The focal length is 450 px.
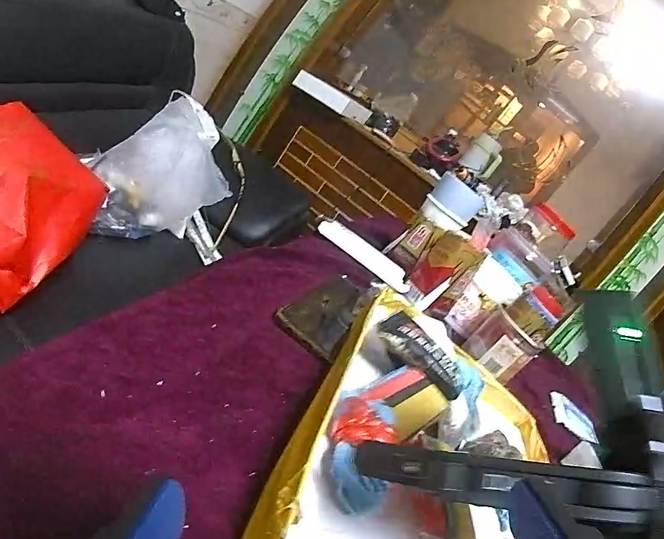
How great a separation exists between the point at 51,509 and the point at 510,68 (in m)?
1.72

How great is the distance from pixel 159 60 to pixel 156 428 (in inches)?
49.12

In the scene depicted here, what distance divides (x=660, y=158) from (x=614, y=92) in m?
0.29

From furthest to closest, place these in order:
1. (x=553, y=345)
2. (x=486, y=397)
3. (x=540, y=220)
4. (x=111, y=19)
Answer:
(x=553, y=345) > (x=111, y=19) > (x=540, y=220) > (x=486, y=397)

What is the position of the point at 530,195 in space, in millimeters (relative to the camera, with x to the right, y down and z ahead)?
(706, -292, 1485)

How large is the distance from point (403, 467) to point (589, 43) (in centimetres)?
171.4

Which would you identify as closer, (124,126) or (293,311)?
(293,311)

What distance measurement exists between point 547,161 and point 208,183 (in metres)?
1.17

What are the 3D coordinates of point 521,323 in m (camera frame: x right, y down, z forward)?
(0.239, 0.061, 0.522)

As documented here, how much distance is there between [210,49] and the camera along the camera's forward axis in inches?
61.44

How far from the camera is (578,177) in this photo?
141.9 cm

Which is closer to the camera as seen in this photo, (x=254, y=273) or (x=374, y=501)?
(x=374, y=501)

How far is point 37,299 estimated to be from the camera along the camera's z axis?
61.7 cm

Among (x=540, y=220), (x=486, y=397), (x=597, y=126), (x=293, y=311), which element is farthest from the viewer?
(x=597, y=126)

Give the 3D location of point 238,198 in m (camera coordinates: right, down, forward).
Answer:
(-0.262, -0.207, 1.233)

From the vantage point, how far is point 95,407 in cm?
19.2

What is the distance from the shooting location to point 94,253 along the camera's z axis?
31.41 inches

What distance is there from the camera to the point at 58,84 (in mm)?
845

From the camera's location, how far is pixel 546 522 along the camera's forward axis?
0.260 feet

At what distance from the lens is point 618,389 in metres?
0.15

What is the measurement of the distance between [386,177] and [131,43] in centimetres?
89.8

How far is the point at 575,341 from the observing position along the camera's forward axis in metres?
1.51

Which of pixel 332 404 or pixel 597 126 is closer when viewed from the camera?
pixel 332 404
